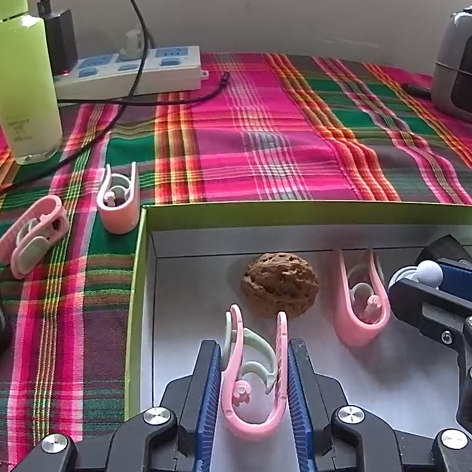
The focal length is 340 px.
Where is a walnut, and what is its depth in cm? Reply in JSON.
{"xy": [277, 283], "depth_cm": 13.4}
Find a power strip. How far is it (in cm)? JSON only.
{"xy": [169, 68], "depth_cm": 27.0}
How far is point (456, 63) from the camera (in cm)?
27.4
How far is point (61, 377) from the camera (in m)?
0.12
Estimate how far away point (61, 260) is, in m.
0.16
